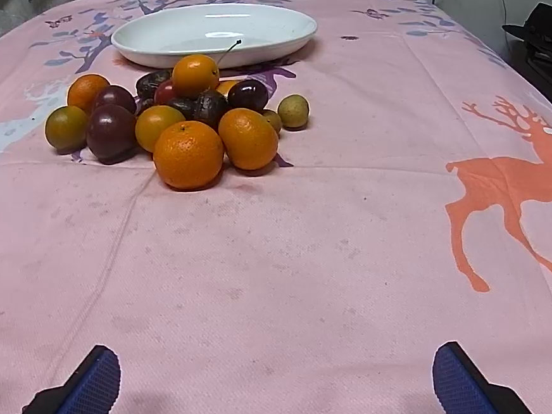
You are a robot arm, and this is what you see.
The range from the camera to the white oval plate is 507 mm.
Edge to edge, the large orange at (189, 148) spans 45 mm.
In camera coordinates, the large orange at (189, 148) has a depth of 230 mm.
